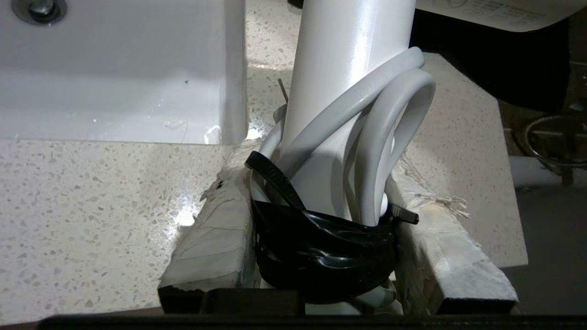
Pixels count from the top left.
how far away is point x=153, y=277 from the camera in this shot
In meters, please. 0.219 meters
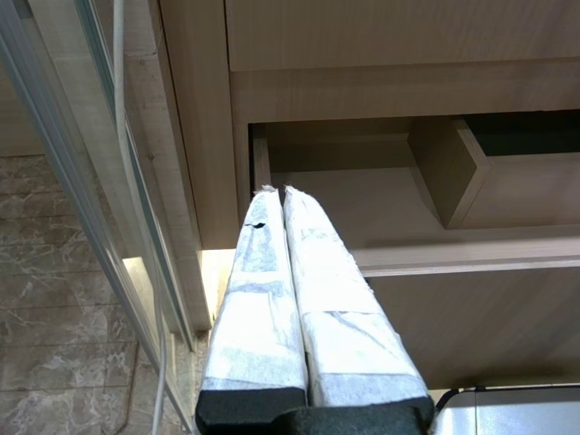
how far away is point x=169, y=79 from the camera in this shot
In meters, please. 0.423 meters
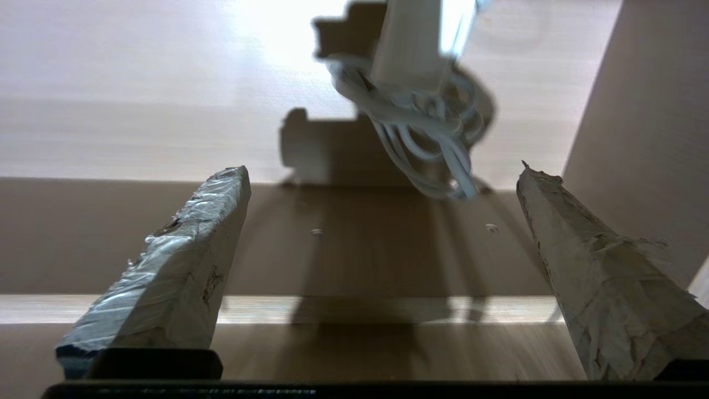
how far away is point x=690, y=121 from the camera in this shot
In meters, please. 0.193 meters
